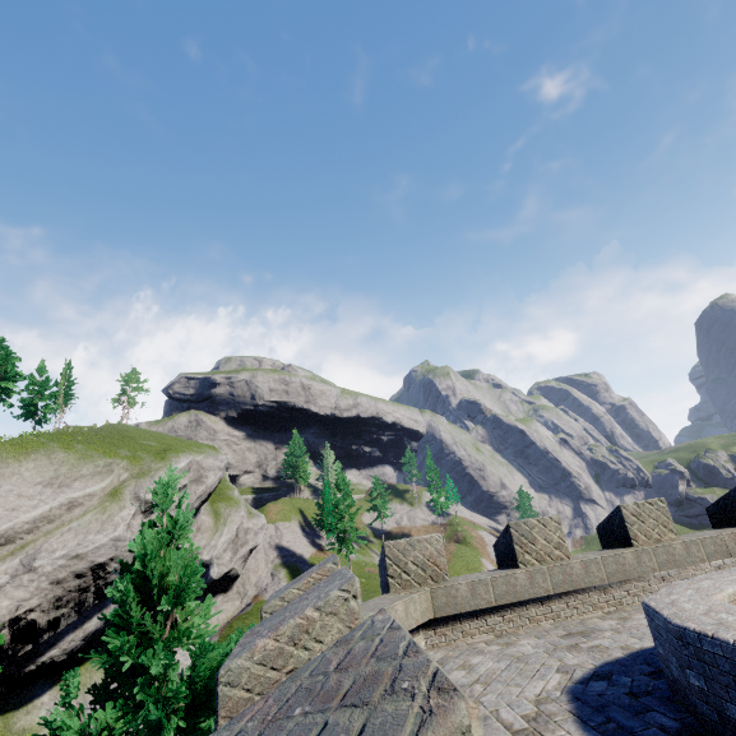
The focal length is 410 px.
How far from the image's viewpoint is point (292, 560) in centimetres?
5780

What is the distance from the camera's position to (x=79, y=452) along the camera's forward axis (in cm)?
3771

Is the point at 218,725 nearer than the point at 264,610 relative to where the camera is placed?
Yes

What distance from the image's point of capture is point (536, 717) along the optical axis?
505 cm

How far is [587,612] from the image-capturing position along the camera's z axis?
28.7 feet

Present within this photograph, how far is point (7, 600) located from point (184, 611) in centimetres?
3028

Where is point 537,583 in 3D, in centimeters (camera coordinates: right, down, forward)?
(368, 469, 879)

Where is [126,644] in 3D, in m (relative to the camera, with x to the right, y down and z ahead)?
(-3.91, 4.53, 6.88)

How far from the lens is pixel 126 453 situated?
132ft

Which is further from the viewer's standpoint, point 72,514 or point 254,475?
point 254,475

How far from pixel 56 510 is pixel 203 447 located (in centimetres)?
1774

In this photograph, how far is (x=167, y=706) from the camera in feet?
20.5

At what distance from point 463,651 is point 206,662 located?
14.9 ft

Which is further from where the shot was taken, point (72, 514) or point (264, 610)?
point (72, 514)

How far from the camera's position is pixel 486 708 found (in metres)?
5.46

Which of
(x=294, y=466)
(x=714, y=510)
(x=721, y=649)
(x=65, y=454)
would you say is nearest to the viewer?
(x=721, y=649)

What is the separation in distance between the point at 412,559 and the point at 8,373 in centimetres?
5305

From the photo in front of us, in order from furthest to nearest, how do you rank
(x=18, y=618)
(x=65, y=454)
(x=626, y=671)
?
(x=65, y=454) > (x=18, y=618) > (x=626, y=671)

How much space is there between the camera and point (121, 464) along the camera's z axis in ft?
126

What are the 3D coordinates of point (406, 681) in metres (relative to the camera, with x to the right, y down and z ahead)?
(0.12, 0.97, 1.28)

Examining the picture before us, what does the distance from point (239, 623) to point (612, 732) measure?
50.8 meters

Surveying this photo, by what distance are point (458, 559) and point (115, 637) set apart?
65781 mm

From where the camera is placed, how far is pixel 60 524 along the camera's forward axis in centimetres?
3219
